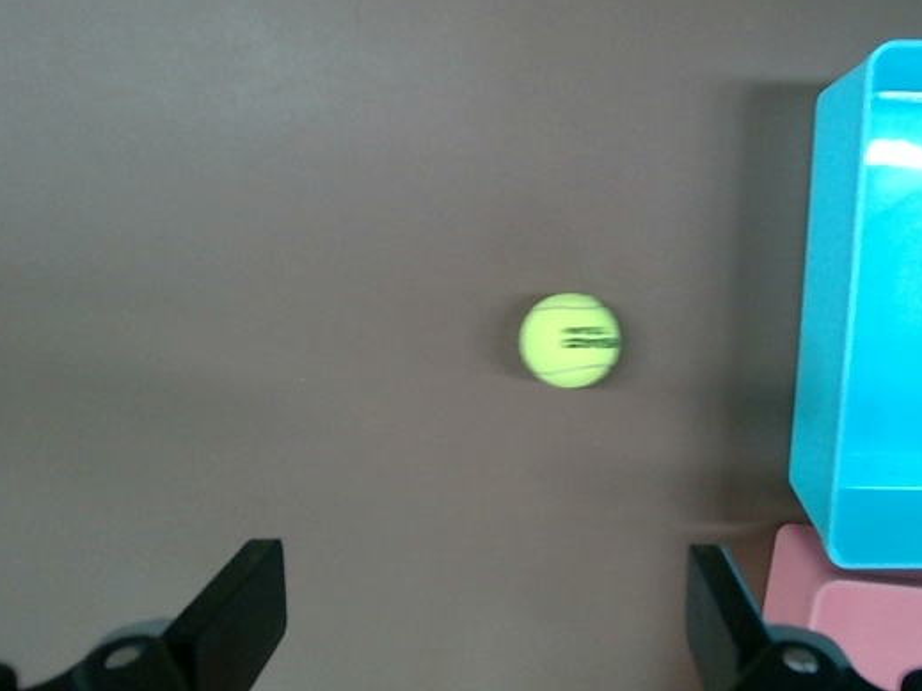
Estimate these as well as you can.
**Question:** Which way, and how far, should the hand shift sideways to be centered on the yellow-green tennis ball?
**Answer:** Right by 3.6 centimetres.

**Question:** Looking at this photo, what's the depth of the yellow-green tennis ball?
**Answer:** 46.2 centimetres.

